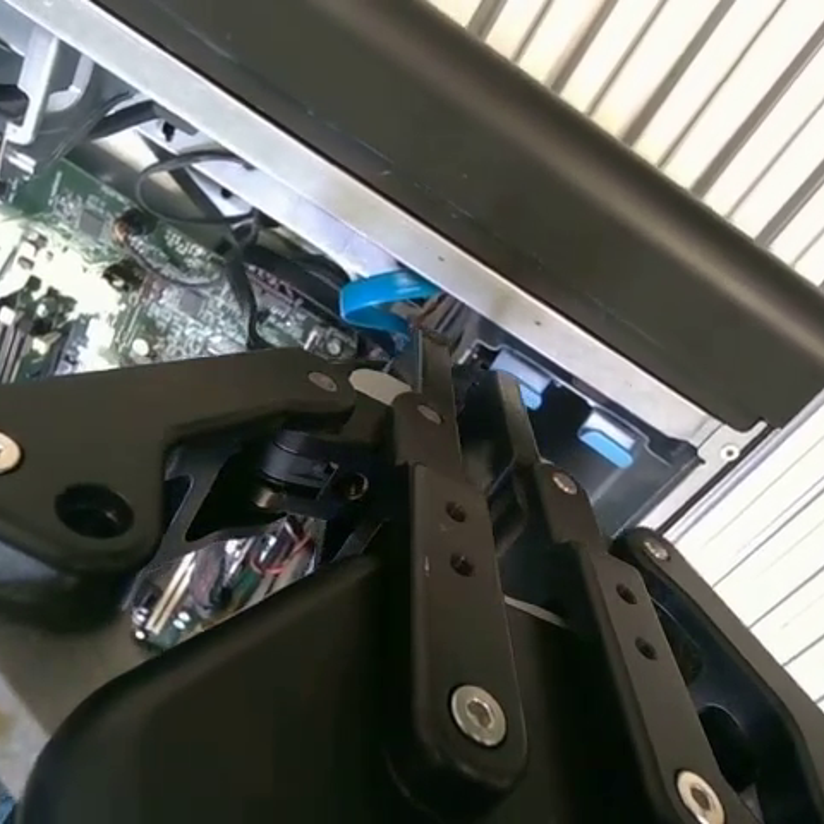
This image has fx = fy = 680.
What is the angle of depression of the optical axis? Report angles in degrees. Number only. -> 60
